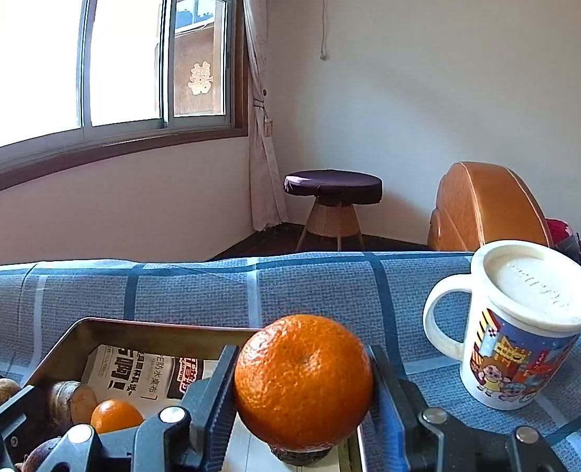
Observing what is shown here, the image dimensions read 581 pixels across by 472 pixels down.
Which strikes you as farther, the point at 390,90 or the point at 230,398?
the point at 390,90

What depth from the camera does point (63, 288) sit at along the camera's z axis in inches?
9.41

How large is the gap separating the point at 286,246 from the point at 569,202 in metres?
2.175

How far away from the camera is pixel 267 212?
2.389 m

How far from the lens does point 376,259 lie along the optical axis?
0.274 meters

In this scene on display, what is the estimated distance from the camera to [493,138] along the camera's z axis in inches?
72.32

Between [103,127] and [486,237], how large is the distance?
5.164 feet

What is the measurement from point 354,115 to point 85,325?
90.13 inches

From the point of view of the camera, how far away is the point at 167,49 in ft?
4.753

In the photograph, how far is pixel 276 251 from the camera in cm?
222.3

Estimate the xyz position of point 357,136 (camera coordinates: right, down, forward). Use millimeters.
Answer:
(479, -729, 2236)

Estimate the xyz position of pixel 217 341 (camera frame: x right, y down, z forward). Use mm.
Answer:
(-51, 71, 209)

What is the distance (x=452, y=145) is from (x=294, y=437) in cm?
231.7

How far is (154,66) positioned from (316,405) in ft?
6.094

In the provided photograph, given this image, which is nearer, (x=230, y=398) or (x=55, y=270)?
(x=230, y=398)

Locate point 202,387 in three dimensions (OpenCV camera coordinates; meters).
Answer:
(-0.026, 0.043, 0.084)

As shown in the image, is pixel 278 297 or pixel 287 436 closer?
pixel 287 436

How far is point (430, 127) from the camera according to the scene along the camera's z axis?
200.9 cm

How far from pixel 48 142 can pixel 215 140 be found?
1068mm

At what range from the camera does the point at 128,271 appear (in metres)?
0.257

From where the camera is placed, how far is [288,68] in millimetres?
2237

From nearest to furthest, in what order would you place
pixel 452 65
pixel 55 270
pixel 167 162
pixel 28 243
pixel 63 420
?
pixel 63 420, pixel 55 270, pixel 28 243, pixel 167 162, pixel 452 65

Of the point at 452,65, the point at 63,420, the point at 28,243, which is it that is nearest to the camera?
the point at 63,420
